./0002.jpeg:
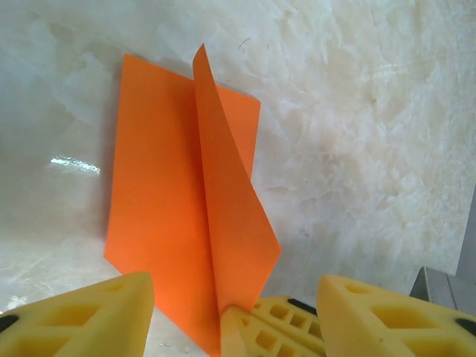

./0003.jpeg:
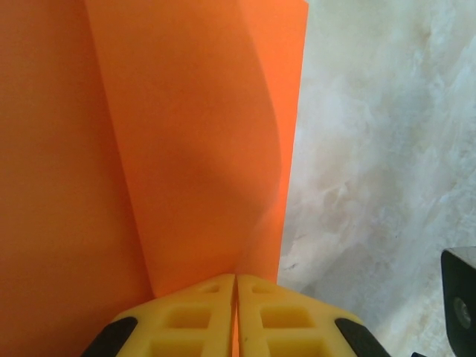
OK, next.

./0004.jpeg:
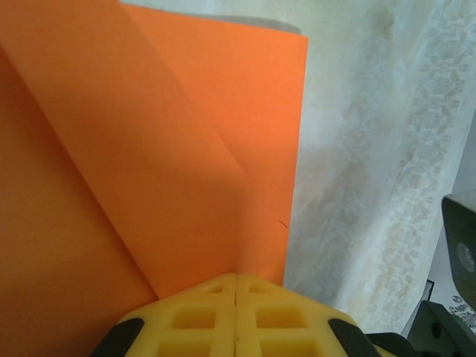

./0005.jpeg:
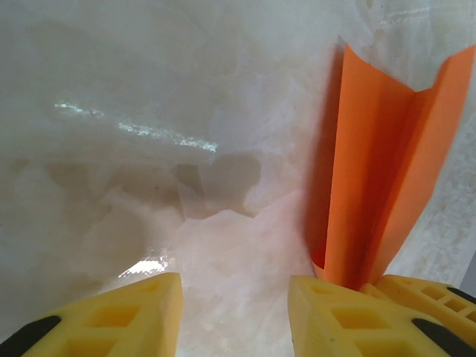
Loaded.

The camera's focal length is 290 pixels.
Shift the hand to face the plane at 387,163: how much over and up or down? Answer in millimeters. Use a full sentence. Lining the jaws up with the plane at 387,163 requires a translation of 90mm to the right and 5mm up.
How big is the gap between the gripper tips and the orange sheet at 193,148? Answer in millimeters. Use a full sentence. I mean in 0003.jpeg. The orange sheet at 193,148 sits 47mm from the gripper's fingertips.
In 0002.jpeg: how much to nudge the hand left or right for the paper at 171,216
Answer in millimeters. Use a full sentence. Compared with the fingertips, the paper at 171,216 sits off to the side by 37mm to the left.
